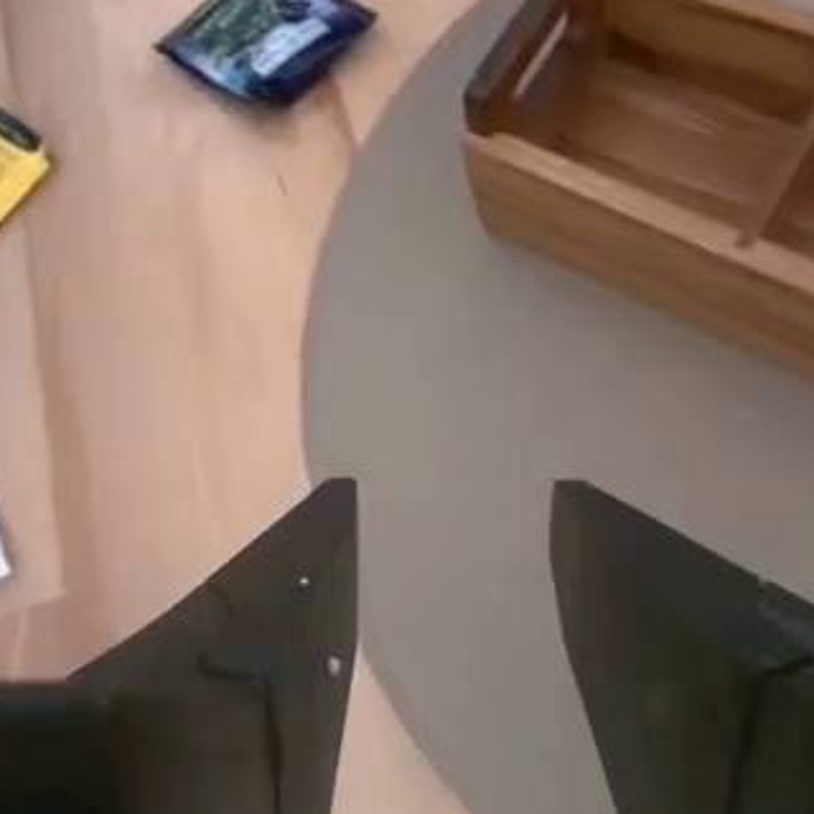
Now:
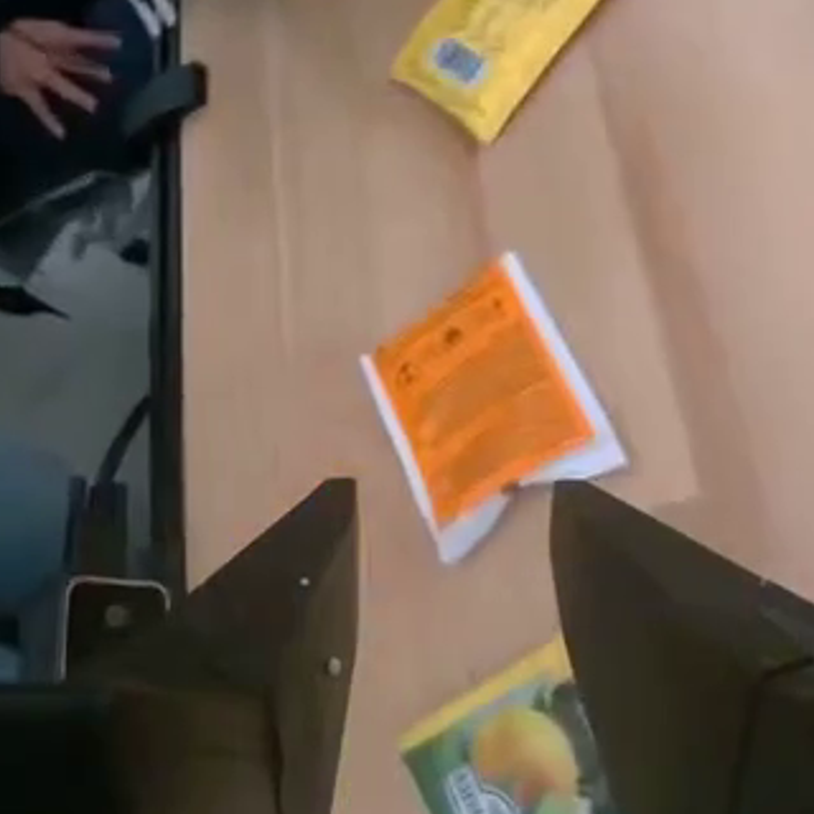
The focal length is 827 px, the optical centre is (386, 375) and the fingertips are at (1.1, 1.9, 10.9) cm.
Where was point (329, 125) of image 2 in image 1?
out of view
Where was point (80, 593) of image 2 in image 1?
out of view
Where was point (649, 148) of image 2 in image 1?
[58, 313]
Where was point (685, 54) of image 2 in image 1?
[89, 241]
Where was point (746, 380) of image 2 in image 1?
[101, 505]
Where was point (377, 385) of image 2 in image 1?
out of view
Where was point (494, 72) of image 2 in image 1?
out of view
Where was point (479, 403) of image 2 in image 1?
out of view
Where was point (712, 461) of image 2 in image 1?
[73, 570]
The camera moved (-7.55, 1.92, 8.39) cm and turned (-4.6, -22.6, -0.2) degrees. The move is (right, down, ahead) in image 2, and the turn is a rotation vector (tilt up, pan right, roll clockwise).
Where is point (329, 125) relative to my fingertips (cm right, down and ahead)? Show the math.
Same point in image 1: out of view, so can't triangulate
Depth by eye ≈ 33.8 cm
Right of the camera = (x - centre x) · depth / focal length = (329 - 386) · 33.8 / 827 = -2.3 cm
Down from the camera = (y - centre y) · depth / focal length = (125 - 375) · 33.8 / 827 = -10.2 cm
Offset = (right, down, depth) - fingertips = (-2.3, -10.2, 33.8) - (1.1, 1.9, 10.9) = (-3.4, -12.1, 22.9) cm
If I closed now, would that point be between the fingertips? no
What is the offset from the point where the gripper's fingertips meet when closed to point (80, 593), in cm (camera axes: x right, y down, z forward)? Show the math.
Same point in image 1: out of view, so can't triangulate
Depth by eye ≈ 27.7 cm
Right of the camera = (x - centre x) · depth / focal length = (80 - 386) · 27.7 / 827 = -10.2 cm
Down from the camera = (y - centre y) · depth / focal length = (593 - 375) · 27.7 / 827 = 7.3 cm
Offset = (right, down, depth) - fingertips = (-10.2, 7.3, 27.7) - (1.1, 1.9, 10.9) = (-11.3, 5.4, 16.8) cm
If I closed now, would that point be between the fingertips? no
